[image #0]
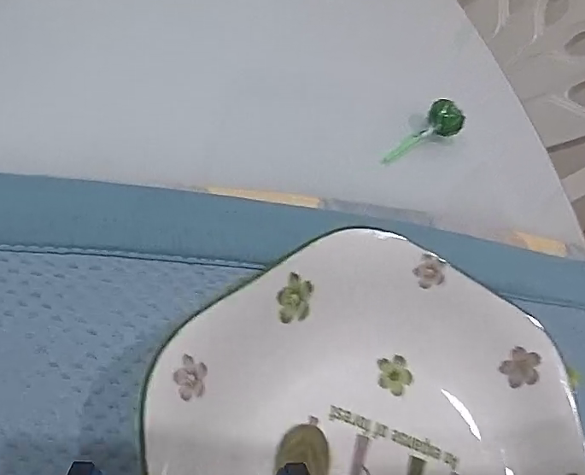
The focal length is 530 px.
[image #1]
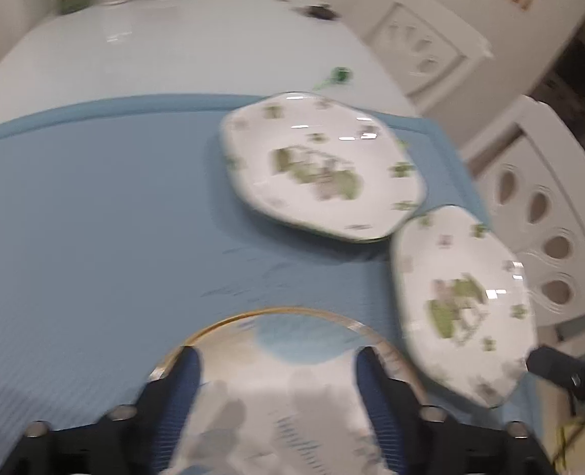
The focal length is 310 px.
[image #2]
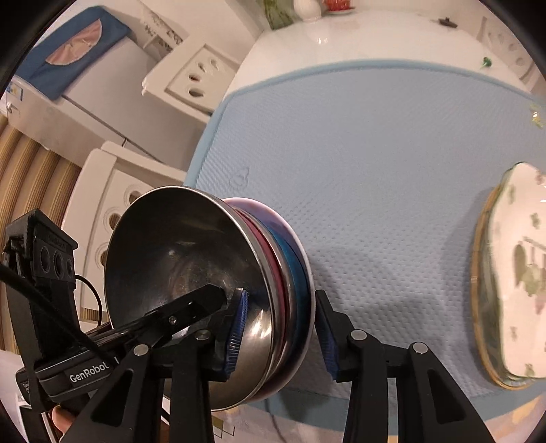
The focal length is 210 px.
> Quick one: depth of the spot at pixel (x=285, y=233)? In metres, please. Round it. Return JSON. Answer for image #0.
{"answer_m": 0.22}
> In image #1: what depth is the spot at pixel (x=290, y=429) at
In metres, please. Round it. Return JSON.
{"answer_m": 0.18}
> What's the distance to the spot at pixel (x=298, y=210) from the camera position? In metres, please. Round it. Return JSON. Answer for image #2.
{"answer_m": 0.22}
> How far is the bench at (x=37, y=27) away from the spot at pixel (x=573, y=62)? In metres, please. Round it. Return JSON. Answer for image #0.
{"answer_m": 0.50}
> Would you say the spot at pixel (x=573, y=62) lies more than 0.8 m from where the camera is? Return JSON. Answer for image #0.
{"answer": false}
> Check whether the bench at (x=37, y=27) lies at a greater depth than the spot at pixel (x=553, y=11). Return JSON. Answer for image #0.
{"answer": false}
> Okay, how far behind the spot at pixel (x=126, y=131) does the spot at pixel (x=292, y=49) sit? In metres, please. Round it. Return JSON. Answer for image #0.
{"answer_m": 0.09}
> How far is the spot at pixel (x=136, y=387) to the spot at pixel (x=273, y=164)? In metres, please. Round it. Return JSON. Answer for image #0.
{"answer_m": 0.13}
